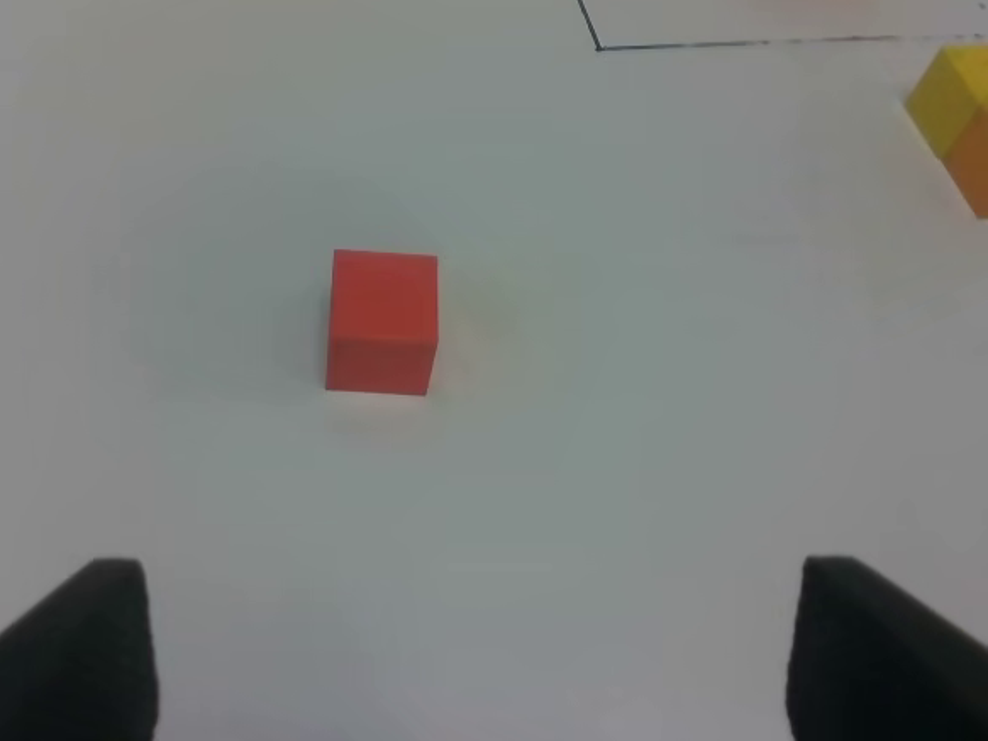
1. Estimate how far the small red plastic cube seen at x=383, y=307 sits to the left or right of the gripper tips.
left 2.8cm
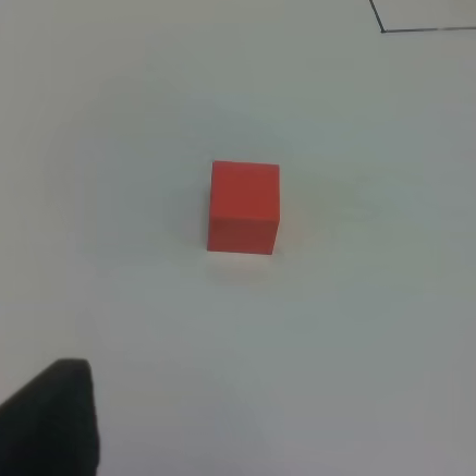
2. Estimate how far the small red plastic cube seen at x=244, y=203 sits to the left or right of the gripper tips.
left 2.8cm
